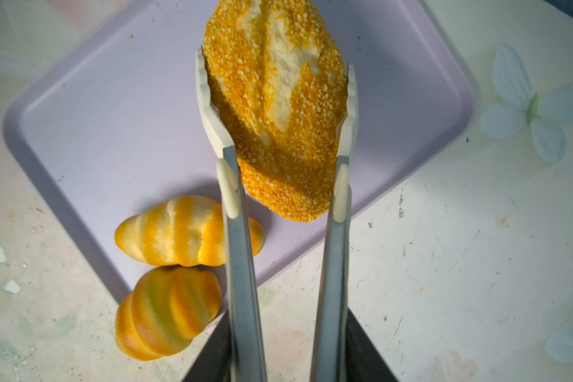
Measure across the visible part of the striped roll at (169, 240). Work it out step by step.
Actual size ~ 5.2 cm
Edges: (169, 200), (170, 264)
Apparent size = sqrt((170 - 169)**2 + (264 - 200)**2) = 64 px
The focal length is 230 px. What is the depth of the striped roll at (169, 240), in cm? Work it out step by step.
Depth = focal length * actual size / apparent size = 230 * 5.2 / 64 = 18.7 cm
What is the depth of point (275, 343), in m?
0.23
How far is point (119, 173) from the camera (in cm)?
22.1
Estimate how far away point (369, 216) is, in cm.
22.7
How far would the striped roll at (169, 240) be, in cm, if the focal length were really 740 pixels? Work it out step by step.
Depth = focal length * actual size / apparent size = 740 * 5.2 / 64 = 60.1 cm
